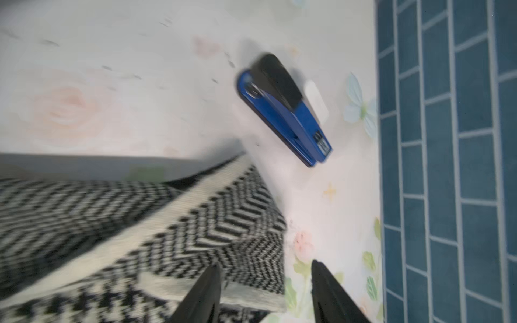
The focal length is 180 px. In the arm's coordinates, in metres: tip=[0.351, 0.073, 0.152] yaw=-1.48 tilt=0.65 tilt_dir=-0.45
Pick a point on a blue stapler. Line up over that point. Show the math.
Blue stapler: pixel (285, 109)
Going straight down, the gripper lands at: (230, 231)
Error right in the picture: about 0.064 m
Error up in the picture: about 0.121 m
Picture right, in the arm's axes = (cos(yaw), sin(yaw)) = (cos(-1.48), sin(-1.48)) = (0.091, -0.996)
Picture up, in the arm's axes = (-sin(yaw), cos(yaw)) = (0.996, 0.091)
Move = error right * picture right + error up * picture up = 0.064 * (0.091, -0.996) + 0.121 * (0.996, 0.091) = (0.126, -0.053) m
New position = tip + move = (0.351, 0.073) + (0.126, -0.053) = (0.477, 0.020) m
Distance to move = sqrt(0.126^2 + (-0.053)^2) = 0.137 m
Lined up to begin with (within 0.02 m)? 0.137 >= 0.02, so no
